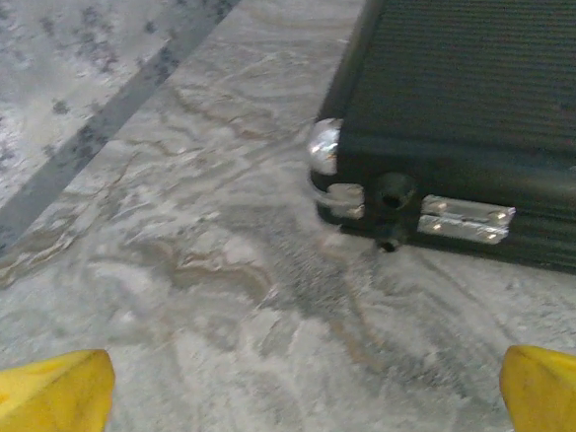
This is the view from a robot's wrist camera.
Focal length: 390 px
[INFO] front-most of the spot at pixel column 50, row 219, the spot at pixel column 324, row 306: The spot at pixel column 324, row 306
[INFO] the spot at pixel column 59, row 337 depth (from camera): 182 millimetres
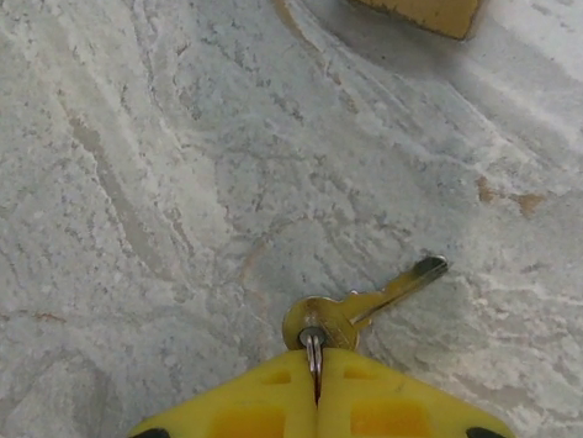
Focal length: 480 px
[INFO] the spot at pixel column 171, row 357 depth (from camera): 111 millimetres
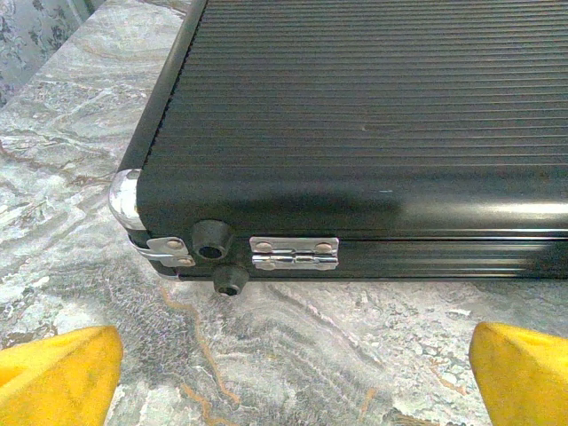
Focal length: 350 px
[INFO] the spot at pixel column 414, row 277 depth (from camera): 146 millimetres
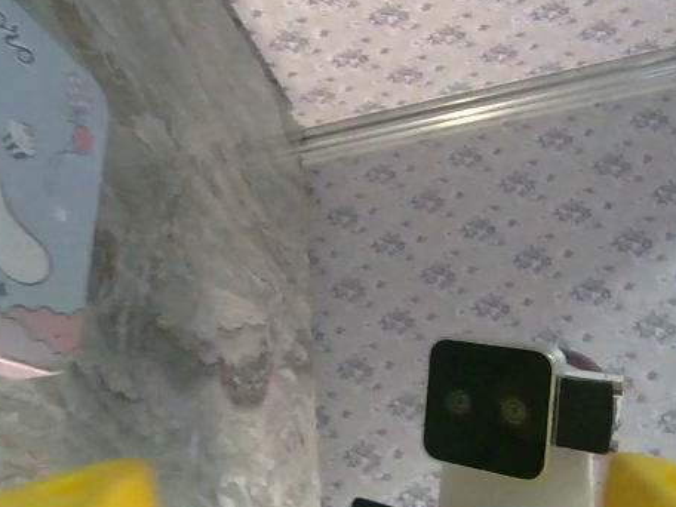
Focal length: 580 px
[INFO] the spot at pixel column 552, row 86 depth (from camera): 806 millimetres
